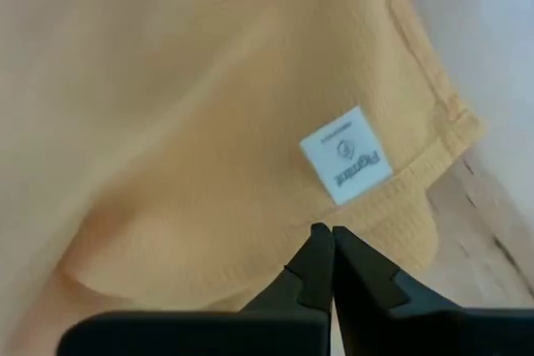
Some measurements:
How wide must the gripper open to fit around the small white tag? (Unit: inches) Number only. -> 1.2
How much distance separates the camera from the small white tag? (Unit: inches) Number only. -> 5.9
